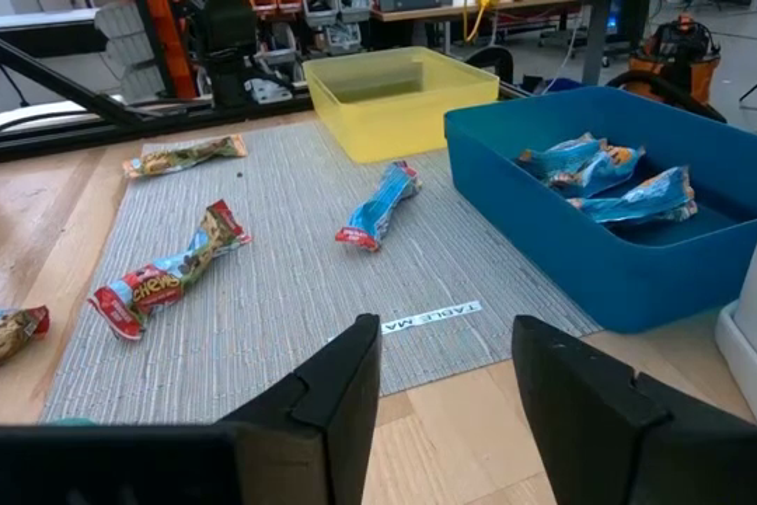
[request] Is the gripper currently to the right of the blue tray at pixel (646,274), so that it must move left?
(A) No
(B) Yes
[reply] (A)
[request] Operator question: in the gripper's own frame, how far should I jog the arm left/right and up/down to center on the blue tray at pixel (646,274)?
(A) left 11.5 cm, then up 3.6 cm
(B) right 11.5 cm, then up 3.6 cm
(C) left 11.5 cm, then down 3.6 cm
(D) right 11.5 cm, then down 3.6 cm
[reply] (D)
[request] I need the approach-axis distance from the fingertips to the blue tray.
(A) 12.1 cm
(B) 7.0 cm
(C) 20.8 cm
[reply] (A)
